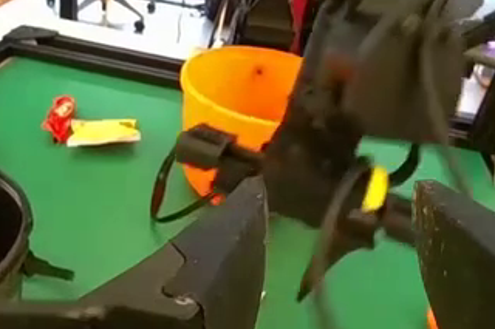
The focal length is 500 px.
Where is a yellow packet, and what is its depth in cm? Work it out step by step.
Location: (95, 133)
Edge pixels: (71, 134), (137, 131)
Apparent span = √((137 − 71)² + (134 − 131)²) = 66 px
Actual span ≈ 7.5 cm
Depth = focal length × actual span ÷ apparent span = 500 × 7.5 ÷ 66 = 56.8 cm
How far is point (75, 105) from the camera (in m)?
0.637
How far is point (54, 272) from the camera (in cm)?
39.5
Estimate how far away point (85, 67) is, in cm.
74.4
